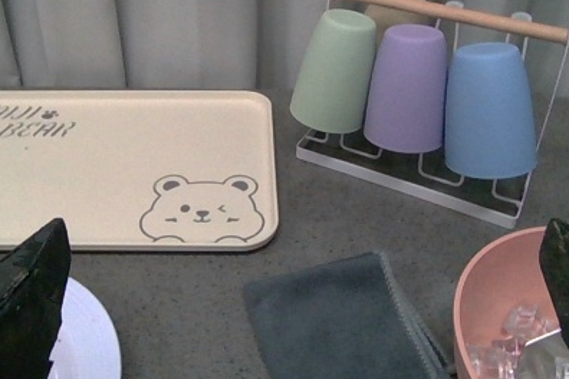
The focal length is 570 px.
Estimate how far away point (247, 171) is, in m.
0.61
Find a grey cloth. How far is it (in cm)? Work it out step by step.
Location: (349, 349)
Edge pixels: (265, 363), (422, 323)
Apparent size = sqrt((422 - 265)^2 + (363 - 323)^2) = 162 px
True size: about 12.3 cm
Distance = focal length * true size / apparent size = 570 * 12.3 / 162 = 43.3 cm
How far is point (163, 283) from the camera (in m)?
0.48
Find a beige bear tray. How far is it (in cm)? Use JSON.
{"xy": [145, 170], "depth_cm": 61.5}
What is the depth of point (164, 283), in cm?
48.0
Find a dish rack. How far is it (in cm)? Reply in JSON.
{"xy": [420, 175], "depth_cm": 59.1}
